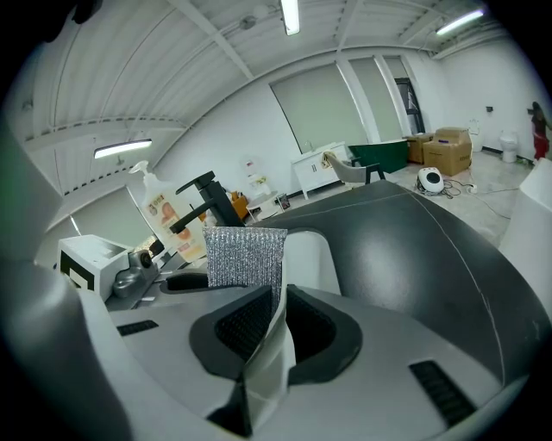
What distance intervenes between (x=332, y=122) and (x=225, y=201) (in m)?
2.937

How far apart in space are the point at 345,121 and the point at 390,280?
3152mm

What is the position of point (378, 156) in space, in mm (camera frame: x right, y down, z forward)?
(1754, -1131, 1779)

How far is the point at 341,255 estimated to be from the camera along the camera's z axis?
153 millimetres

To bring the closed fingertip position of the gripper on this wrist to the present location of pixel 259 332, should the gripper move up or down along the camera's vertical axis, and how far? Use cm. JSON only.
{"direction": "down", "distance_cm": 2.8}

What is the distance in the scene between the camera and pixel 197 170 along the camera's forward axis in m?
2.827

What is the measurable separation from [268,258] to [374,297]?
4.33 inches

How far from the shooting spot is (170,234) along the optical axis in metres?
0.286

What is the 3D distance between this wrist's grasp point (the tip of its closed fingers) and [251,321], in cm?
3.8

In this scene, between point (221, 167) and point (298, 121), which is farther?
point (221, 167)

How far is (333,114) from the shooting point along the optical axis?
2057mm

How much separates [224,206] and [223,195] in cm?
2.6

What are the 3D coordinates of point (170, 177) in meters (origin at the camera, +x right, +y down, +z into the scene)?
(-2.986, -1.257, 2.965)

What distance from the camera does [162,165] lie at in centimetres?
284.5

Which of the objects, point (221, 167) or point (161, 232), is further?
point (221, 167)

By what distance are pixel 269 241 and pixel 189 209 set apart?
10.44 inches

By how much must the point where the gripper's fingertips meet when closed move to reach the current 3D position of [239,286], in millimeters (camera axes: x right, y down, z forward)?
(-30, 12, 14)

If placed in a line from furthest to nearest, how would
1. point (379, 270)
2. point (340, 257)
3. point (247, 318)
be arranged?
point (340, 257), point (379, 270), point (247, 318)

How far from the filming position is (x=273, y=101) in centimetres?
206.0

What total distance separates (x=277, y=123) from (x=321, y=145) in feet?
3.273

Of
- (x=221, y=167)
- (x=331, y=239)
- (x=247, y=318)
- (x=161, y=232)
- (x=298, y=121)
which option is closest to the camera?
(x=247, y=318)

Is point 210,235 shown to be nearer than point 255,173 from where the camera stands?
Yes

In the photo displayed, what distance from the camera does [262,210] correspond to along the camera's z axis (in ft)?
8.643

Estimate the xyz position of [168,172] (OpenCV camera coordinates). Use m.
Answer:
(-3.030, -1.377, 2.918)

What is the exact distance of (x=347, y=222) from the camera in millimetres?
201

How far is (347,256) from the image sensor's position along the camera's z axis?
148mm

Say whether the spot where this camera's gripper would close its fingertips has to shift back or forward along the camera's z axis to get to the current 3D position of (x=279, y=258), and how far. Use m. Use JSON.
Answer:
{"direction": "forward", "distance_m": 0.028}
